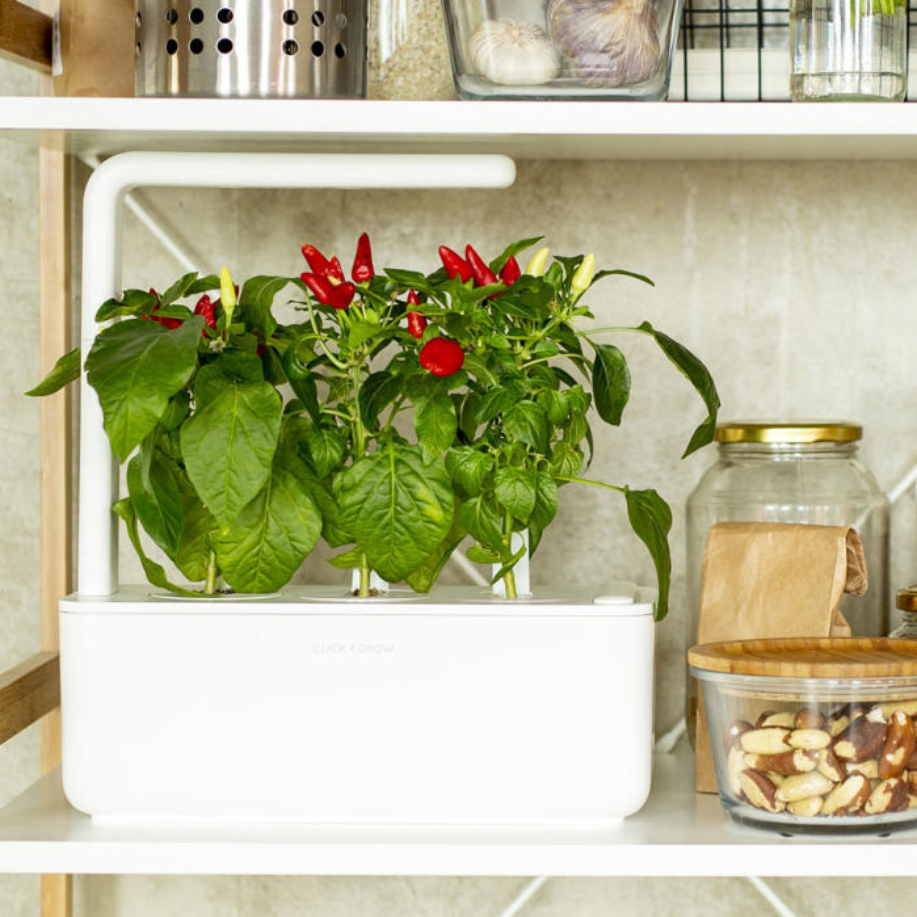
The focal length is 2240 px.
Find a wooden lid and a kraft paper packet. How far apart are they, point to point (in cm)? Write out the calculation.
Wooden lid: at (832, 656), depth ≈ 111.5 cm
Kraft paper packet: at (773, 594), depth ≈ 117.3 cm
Offset in the image plane ≈ 3.8 cm
Depth offset = 117.3 − 111.5 = 5.8 cm
Total distance = √(offset in the image plane² + depth offset²) = √(3.8² + 5.8²) = 6.9 cm
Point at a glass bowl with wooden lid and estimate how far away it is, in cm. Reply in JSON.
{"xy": [832, 728], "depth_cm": 107.4}
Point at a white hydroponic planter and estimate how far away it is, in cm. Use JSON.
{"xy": [333, 652], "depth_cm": 108.9}
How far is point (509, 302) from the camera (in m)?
1.093
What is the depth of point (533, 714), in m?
1.092
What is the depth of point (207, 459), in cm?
103.8
